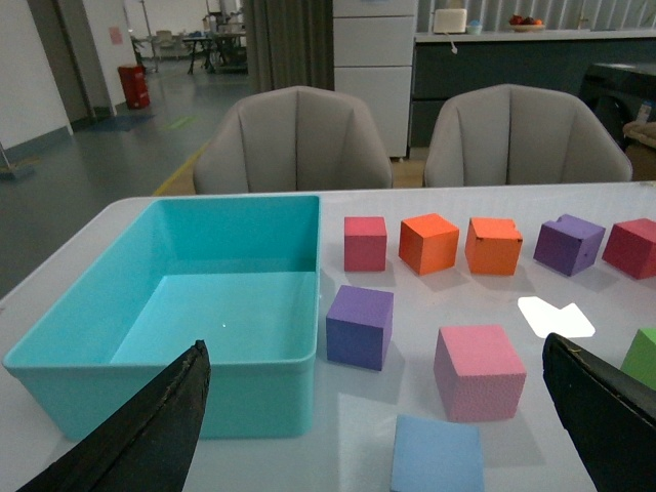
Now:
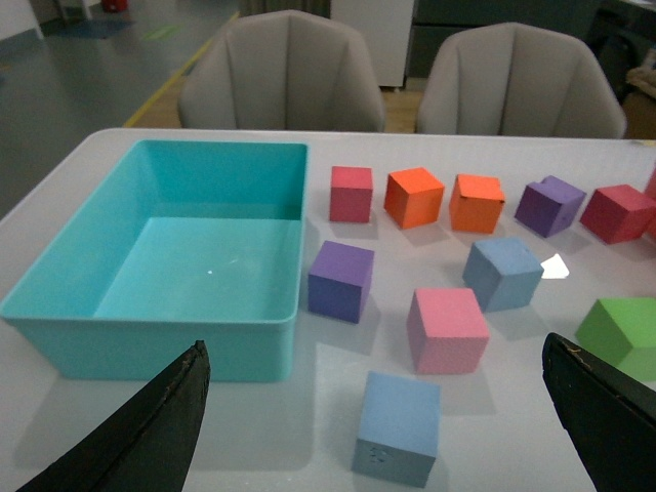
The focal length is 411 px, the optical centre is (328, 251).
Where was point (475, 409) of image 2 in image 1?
[520, 459]
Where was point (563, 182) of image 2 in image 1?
[579, 220]
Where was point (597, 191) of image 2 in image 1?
[615, 226]
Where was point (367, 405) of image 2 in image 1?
[399, 452]
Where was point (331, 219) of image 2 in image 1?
[346, 269]
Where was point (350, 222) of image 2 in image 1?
[365, 271]
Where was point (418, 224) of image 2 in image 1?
[436, 270]
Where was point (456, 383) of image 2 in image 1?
[495, 431]
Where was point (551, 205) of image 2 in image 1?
[571, 242]
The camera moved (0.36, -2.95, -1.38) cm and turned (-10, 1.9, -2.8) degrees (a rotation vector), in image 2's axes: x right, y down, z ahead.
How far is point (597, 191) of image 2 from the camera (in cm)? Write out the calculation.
In image 1: (615, 226)
Lens distortion: small
Without the rotation = (615, 226) rotated by (10, -1.9, 2.8) degrees = (604, 168)
Disparity in y = 168 - 191 = -23 px
Pixels from centre = 168 - 251 = -83 px
Depth = (focal length * move down - pixels from centre * move ahead) / disparity = (411 * (-2.95) - (-83) * (-1.38)) / (-23) = (-1212.45 - 114.54) / (-23) = -1326.99 / (-23) = 57.7 cm
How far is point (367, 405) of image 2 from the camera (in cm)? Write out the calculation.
In image 1: (399, 452)
Lens distortion: small
Without the rotation = (399, 452) rotated by (10, -1.9, 2.8) degrees = (373, 371)
Disparity in y = 371 - 405 = -34 px
Pixels from centre = 371 - 251 = 120 px
Depth = (focal length * move down - pixels from centre * move ahead) / disparity = (411 * (-2.95) - 120 * (-1.38)) / (-34) = (-1212.45 - (-165.6)) / (-34) = -1046.85 / (-34) = 30.8 cm
